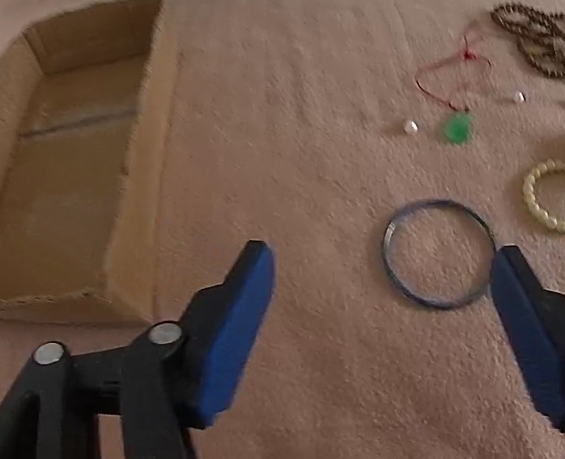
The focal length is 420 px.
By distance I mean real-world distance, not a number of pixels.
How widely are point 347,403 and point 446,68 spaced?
0.851ft

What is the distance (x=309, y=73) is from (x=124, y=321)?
0.753 ft

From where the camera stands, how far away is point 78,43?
1.120 ft

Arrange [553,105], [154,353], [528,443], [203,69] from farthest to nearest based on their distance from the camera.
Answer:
[203,69]
[553,105]
[528,443]
[154,353]

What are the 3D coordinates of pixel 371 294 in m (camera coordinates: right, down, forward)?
(0.048, 0.037, 0.231)

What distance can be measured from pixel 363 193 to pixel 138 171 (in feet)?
0.45

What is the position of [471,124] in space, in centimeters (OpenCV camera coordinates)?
(13.4, -7.3, 27.3)

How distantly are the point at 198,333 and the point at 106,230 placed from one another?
210 mm

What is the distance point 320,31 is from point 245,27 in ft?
0.24

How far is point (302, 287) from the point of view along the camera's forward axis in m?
0.24

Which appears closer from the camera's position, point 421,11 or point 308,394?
point 308,394

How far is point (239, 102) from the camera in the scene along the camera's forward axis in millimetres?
315

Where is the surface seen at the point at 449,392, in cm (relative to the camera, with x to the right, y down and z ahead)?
(8.1, 8.9, 19.8)

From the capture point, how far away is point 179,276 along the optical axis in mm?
254

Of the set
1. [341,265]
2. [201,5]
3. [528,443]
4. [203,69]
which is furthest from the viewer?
[201,5]

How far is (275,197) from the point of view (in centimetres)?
27.0

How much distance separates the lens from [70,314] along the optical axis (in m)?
0.22

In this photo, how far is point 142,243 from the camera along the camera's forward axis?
0.24m

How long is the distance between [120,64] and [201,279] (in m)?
0.23

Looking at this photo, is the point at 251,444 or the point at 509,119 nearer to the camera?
the point at 251,444

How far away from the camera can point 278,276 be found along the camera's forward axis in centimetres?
24.5

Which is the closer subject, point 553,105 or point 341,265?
point 341,265

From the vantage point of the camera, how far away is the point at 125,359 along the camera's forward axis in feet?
0.26
